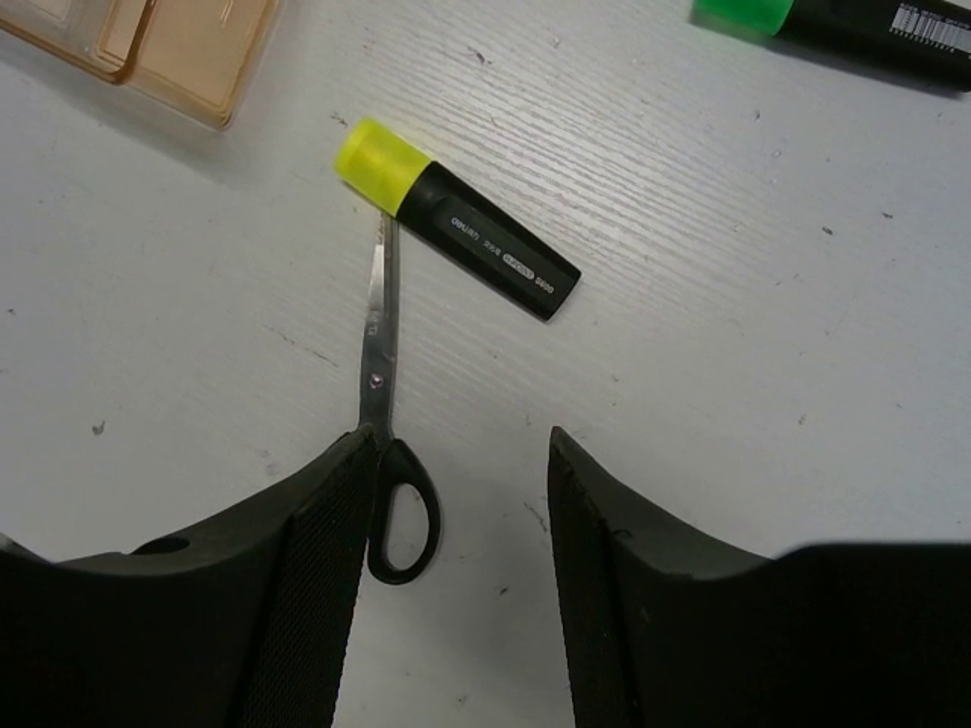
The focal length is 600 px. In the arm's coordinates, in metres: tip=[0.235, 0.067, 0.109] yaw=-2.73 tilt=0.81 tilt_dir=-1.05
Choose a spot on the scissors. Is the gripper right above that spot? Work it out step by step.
Scissors: at (383, 395)
Where the gripper would land: (498, 394)
Error right in the picture ≈ -0.048 m
Error up in the picture ≈ -0.001 m
Picture right, in the arm's axes = (cos(yaw), sin(yaw)) = (cos(-2.73), sin(-2.73)) = (-0.916, -0.400)
Picture up, in the arm's axes = (-sin(yaw), cos(yaw)) = (0.400, -0.916)
Move = error right × picture right + error up × picture up = -0.048 × (-0.916, -0.400) + (-0.001) × (0.400, -0.916) = (0.044, 0.020) m
New position = tip + move = (0.235, 0.067) + (0.044, 0.020) = (0.279, 0.087) m
Length of the move = √(0.044² + 0.020²) = 0.048 m
Lined up (within 0.02 m)? 0.048 ≥ 0.02, so no
